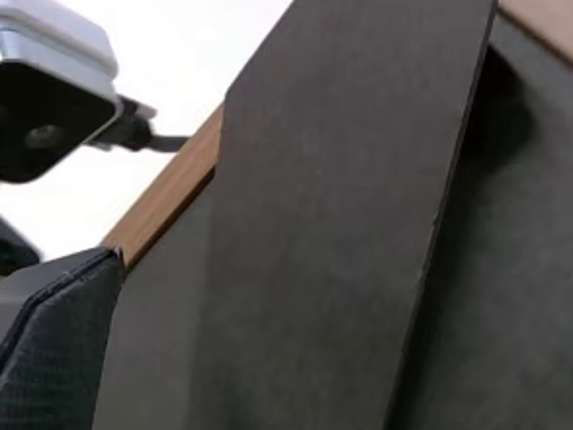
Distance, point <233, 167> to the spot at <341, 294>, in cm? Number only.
3
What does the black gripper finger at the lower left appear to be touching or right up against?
A flat dark grey panel
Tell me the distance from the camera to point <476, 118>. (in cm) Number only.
13
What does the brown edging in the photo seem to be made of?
It seems to be made of wood.
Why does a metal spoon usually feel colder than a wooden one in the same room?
Metal conducts heat away from your hand faster than wood does.
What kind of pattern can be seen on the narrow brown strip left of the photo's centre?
Wood grain
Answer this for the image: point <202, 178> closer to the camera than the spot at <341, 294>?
No
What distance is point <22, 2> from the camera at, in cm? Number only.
17
